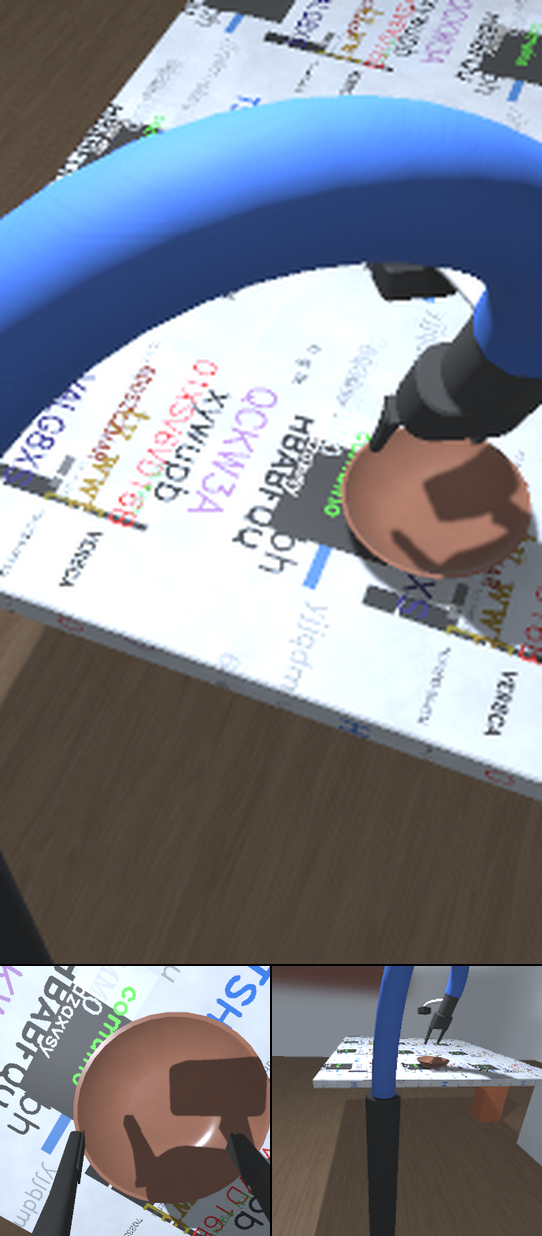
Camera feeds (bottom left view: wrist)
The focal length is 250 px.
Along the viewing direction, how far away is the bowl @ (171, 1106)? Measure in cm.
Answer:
Close to 20.4 cm.
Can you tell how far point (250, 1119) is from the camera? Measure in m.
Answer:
The camera is 0.190 m from point (250, 1119).
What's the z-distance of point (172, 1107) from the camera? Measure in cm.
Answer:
Point (172, 1107) sits about 20.4 cm away.
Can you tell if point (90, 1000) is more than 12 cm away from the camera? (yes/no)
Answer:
Yes
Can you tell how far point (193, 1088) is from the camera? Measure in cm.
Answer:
Estimated at 20.2 cm.
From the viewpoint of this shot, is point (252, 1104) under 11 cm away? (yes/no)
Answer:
No
